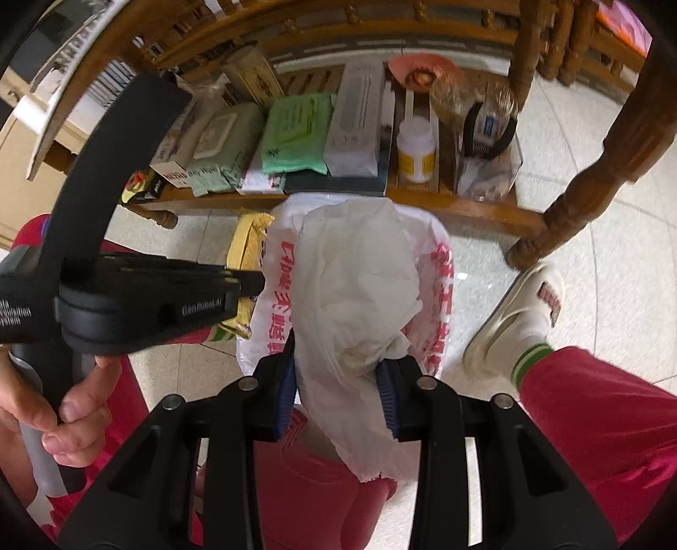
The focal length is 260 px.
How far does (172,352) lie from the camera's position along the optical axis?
0.606 m

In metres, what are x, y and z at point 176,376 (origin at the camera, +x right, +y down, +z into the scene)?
(-0.457, 0.294, 0.585)

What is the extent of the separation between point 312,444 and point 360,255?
417 millimetres

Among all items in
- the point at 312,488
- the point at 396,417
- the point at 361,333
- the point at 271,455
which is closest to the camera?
the point at 396,417

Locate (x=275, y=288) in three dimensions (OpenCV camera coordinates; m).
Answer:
(-0.084, 0.022, 0.335)

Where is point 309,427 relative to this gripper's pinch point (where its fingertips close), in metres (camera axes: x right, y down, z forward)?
(-0.059, 0.266, 0.311)

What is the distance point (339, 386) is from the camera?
0.098m

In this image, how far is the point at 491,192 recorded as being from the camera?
282 millimetres

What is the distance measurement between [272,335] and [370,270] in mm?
275

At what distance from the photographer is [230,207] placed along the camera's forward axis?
0.452 metres

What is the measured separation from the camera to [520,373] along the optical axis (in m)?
0.269

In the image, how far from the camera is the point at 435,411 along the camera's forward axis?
0.062m

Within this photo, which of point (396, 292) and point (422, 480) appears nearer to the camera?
point (422, 480)

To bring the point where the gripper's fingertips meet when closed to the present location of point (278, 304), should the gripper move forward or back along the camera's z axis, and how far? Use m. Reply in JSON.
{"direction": "forward", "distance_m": 0.211}

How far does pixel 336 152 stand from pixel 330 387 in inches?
11.06

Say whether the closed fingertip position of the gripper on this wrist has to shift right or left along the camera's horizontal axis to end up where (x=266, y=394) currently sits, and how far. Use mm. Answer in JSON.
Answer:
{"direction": "left", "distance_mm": 24}

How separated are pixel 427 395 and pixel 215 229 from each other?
0.686m

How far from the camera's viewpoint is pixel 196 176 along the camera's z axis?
377 mm

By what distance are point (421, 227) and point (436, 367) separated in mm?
148

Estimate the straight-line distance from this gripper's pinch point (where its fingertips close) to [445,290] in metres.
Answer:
0.158

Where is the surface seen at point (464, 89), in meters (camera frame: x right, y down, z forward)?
(0.213, -0.309, 0.324)

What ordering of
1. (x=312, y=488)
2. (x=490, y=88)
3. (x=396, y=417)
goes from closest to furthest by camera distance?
1. (x=396, y=417)
2. (x=312, y=488)
3. (x=490, y=88)

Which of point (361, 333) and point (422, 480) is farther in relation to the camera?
point (361, 333)

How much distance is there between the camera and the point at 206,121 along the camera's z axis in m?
0.386

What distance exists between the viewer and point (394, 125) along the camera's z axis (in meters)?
0.354

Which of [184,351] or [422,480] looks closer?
[422,480]

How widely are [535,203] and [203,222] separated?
0.843m
